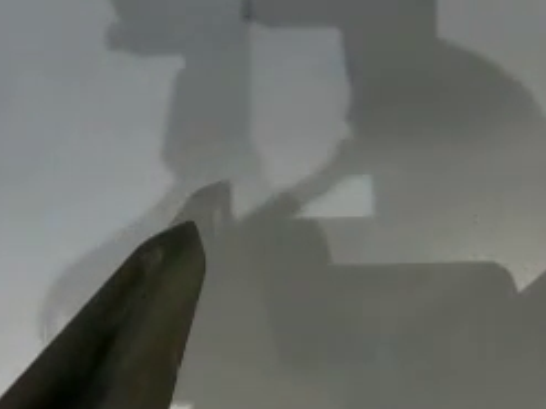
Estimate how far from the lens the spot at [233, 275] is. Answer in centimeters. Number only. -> 15.4
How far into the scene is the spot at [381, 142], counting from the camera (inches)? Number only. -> 6.1
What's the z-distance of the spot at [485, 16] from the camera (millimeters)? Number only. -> 155
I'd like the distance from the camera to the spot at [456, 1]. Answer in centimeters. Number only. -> 15.6
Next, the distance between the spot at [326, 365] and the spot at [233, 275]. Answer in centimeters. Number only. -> 2.7
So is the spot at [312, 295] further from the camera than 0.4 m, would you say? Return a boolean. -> false
